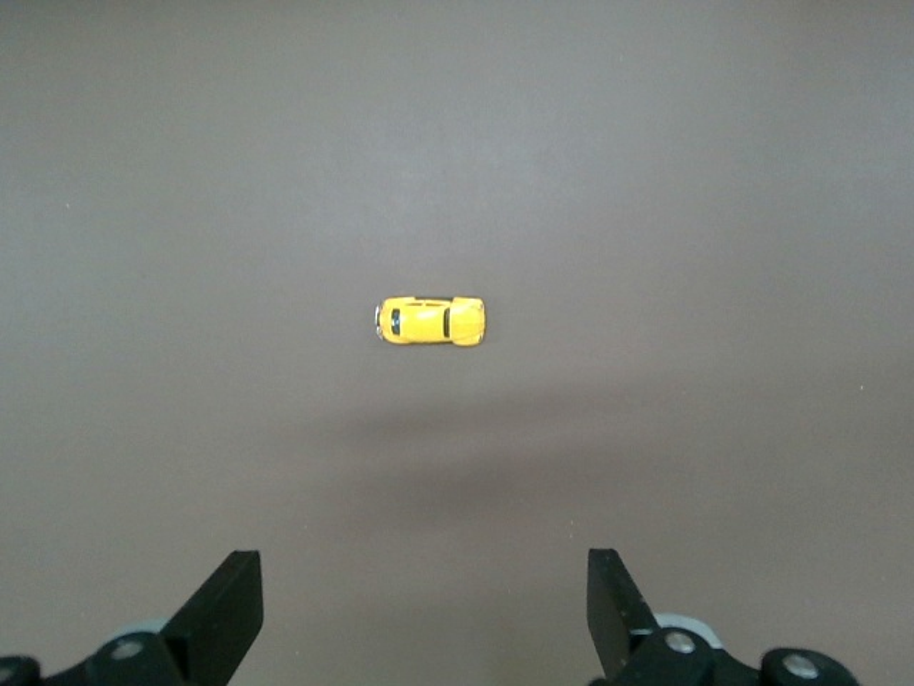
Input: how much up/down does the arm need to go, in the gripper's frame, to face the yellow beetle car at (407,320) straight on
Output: 2 in up.
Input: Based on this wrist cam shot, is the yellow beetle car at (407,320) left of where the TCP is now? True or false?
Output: True.
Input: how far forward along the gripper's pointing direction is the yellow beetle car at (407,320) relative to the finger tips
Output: 15 in.
